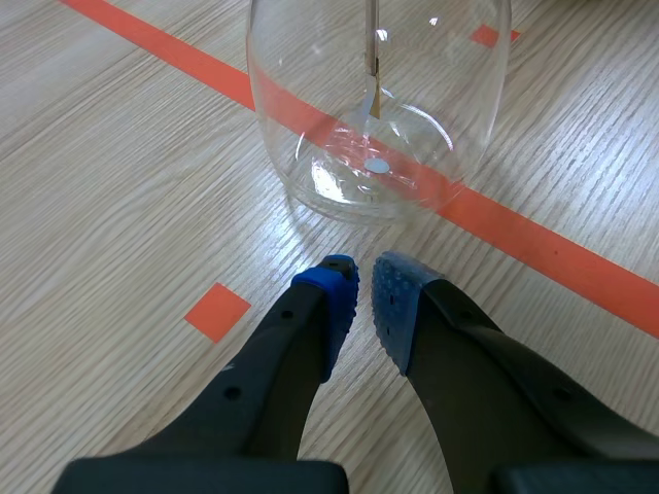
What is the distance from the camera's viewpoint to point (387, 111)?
0.206 m

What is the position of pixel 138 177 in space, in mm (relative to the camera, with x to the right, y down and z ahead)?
(-100, -40, 207)

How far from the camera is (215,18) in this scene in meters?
0.273

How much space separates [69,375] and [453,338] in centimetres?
15.2

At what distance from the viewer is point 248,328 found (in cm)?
15.9

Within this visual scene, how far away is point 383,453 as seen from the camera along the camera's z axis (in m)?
0.132

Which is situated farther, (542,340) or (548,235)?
(548,235)

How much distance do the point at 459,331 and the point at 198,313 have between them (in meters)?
0.116

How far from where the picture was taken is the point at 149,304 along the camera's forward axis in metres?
0.170

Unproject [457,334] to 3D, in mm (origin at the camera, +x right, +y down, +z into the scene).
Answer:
(26, 17, 84)

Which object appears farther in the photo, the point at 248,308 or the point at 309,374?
the point at 248,308

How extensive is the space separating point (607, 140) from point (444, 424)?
0.161 metres

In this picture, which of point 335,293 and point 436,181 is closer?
point 335,293

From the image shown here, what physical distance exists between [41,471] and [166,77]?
0.699ft

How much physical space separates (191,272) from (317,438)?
88mm

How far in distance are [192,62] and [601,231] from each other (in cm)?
24.2

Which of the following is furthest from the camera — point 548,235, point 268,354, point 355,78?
point 355,78

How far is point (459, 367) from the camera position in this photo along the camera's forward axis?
0.084 metres

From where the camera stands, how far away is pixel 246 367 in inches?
2.84

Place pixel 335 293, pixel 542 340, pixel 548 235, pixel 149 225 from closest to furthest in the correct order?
pixel 335 293
pixel 542 340
pixel 548 235
pixel 149 225

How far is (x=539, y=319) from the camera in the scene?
5.78 inches

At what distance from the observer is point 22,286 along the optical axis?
0.598 feet

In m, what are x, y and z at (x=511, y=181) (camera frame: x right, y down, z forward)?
(0.079, -0.033, 0.178)
